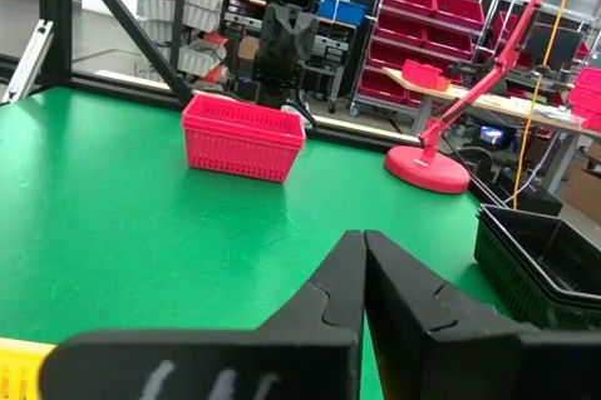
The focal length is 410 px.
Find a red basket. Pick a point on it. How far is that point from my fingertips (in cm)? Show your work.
Where the fingertips would meet: at (359, 245), depth: about 10.9 cm
Red basket: at (246, 137), depth: about 48.6 cm
Forward = object depth - fingertip depth = 48.6 - 10.9 = 37.7 cm
Right of the fingertips: about -9.9 cm
Down from the fingertips: about -6.5 cm
Total distance = sqrt(forward^2 + right^2 + down^2) = sqrt(37.7^2 + (-9.9)^2 + (-6.5)^2) = 39.5 cm
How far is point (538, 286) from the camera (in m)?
0.338
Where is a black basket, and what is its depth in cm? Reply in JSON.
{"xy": [566, 291], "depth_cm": 31.8}
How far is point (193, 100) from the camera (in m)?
0.525
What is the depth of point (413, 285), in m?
0.072
